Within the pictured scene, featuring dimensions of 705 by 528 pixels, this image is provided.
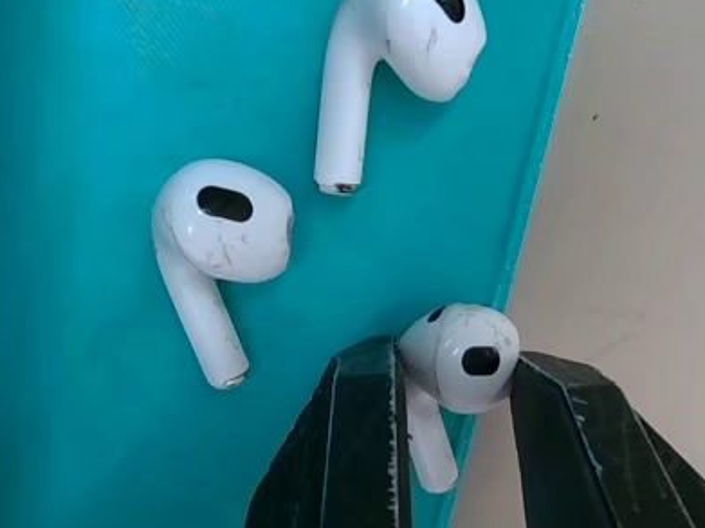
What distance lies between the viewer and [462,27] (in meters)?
0.087

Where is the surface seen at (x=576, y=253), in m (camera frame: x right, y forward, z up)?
(0.033, 0.104, 0.002)

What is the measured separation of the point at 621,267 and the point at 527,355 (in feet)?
0.079

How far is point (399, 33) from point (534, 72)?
2.3cm

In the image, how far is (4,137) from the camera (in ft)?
0.313

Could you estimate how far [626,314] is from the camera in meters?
0.106

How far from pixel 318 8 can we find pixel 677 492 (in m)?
0.074

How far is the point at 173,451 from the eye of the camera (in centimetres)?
10.6

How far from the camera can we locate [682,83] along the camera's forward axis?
10.0 centimetres

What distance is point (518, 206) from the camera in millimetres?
103

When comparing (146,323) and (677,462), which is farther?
(146,323)

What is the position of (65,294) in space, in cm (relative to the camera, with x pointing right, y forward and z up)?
(-3.9, 10.1, -0.4)

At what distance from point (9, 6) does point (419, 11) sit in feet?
0.167

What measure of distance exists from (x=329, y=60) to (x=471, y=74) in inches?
0.79

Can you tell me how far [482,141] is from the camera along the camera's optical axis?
0.101 meters

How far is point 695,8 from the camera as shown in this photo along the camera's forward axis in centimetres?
9.8

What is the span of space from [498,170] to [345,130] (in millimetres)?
24

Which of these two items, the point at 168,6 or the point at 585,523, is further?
the point at 168,6

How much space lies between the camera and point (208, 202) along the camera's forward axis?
0.291ft

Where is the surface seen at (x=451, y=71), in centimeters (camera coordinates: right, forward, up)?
(1.2, 8.8, 2.3)
